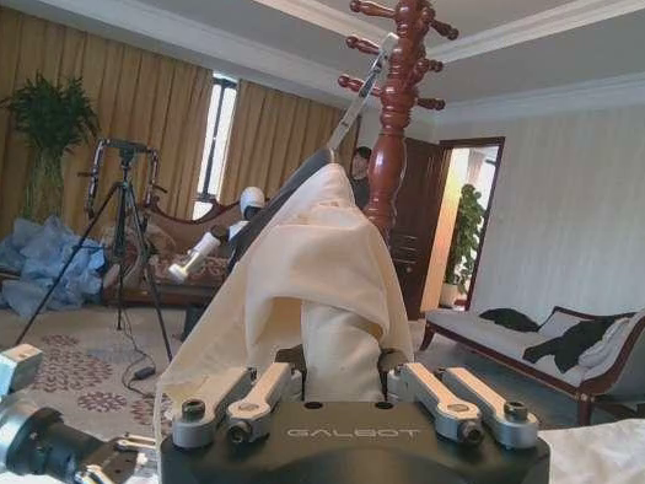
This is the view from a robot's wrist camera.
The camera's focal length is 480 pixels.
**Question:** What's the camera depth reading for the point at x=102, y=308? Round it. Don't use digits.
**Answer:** Three hundred seventy-three centimetres

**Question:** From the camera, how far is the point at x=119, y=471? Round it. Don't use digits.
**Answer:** Forty-eight centimetres

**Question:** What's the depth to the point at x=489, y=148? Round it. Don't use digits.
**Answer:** Five hundred three centimetres

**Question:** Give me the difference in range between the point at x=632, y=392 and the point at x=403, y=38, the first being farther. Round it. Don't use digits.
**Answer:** One hundred ninety-two centimetres

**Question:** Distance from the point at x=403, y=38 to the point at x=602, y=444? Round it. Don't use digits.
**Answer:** One hundred eight centimetres

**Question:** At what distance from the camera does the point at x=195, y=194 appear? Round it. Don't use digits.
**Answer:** Five hundred eighteen centimetres

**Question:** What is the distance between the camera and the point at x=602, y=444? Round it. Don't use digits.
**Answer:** One hundred eighteen centimetres

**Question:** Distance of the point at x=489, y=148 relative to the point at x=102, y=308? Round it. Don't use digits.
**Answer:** Three hundred ninety-nine centimetres

